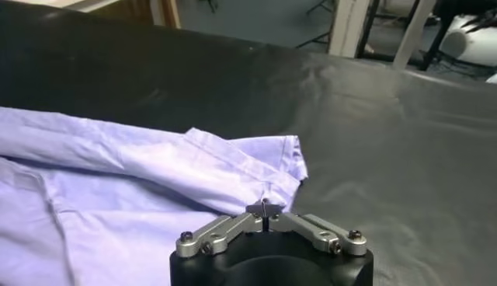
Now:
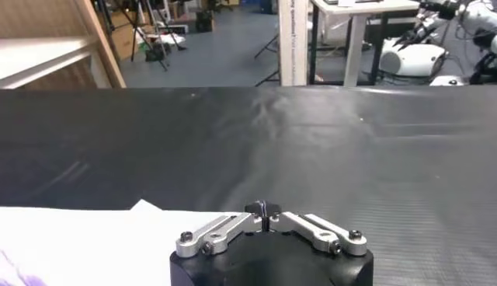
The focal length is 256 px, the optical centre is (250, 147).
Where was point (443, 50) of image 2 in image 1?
out of view
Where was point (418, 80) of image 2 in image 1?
[480, 69]
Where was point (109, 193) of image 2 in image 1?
[181, 119]
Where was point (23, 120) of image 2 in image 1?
[107, 46]
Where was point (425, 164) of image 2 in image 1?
[441, 148]
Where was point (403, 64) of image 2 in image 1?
[468, 49]
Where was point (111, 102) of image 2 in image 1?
[178, 42]
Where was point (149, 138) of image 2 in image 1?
[211, 81]
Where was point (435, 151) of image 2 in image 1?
[454, 139]
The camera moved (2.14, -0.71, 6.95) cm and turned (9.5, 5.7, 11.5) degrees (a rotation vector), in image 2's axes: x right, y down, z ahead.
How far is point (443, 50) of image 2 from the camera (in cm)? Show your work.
In image 1: out of view, so can't triangulate
Depth by eye ≈ 218.8 cm
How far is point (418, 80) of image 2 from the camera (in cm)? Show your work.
In image 1: (480, 69)
Lens distortion: small
Corrected for the turn = (480, 69) rotated by (-9.5, -5.7, -11.5) degrees = (416, 81)
Disparity in x = 416 − 418 = -2 px, too small to triangulate
Depth by eye ≈ 227.7 cm
